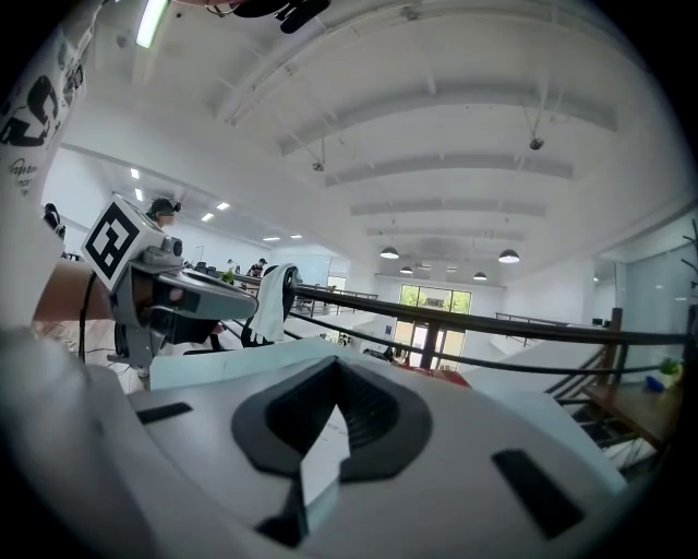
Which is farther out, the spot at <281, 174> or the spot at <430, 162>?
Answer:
the spot at <281, 174>
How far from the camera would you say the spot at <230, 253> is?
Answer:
approx. 4.87m
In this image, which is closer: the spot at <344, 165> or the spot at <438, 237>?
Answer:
the spot at <344, 165>
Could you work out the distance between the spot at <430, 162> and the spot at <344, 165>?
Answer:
approx. 1.78m
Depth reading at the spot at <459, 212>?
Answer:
approx. 3.63m
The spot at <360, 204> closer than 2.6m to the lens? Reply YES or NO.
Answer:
NO
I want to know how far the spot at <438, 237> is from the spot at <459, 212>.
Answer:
approx. 1.17m
